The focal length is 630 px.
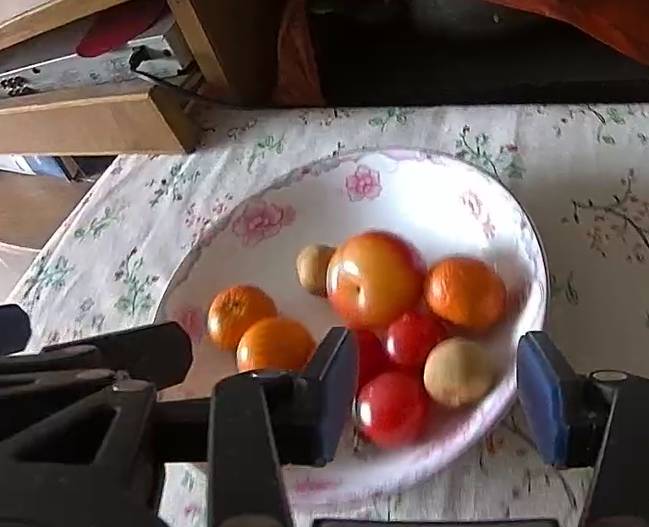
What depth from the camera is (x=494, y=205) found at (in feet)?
0.894

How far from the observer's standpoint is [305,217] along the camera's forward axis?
33.2 cm

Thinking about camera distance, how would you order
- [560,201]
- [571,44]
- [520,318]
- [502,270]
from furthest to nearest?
1. [571,44]
2. [560,201]
3. [502,270]
4. [520,318]

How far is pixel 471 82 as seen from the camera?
0.412 metres

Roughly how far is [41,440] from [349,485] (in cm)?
16.9

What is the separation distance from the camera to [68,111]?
0.460m

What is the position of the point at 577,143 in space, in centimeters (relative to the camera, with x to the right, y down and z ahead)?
(13.3, -6.3, 31.0)

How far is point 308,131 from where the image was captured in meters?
0.407

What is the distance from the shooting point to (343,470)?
0.241m

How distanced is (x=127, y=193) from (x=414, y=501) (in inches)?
11.93

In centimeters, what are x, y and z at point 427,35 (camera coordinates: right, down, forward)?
(7.3, -16.7, 43.5)

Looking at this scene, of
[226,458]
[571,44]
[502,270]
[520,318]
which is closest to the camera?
[226,458]

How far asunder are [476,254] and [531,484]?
10.8cm

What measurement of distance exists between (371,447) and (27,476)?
0.620 ft

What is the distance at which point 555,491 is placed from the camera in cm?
21.4

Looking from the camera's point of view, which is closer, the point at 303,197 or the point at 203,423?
the point at 203,423

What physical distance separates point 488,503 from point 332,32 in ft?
1.139

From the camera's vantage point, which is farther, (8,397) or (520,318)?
(520,318)

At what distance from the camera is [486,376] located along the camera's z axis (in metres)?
0.221

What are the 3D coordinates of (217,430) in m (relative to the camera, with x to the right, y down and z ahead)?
(-0.015, 0.023, 0.084)

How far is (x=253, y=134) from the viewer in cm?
42.9

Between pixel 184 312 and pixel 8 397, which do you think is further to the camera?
pixel 184 312
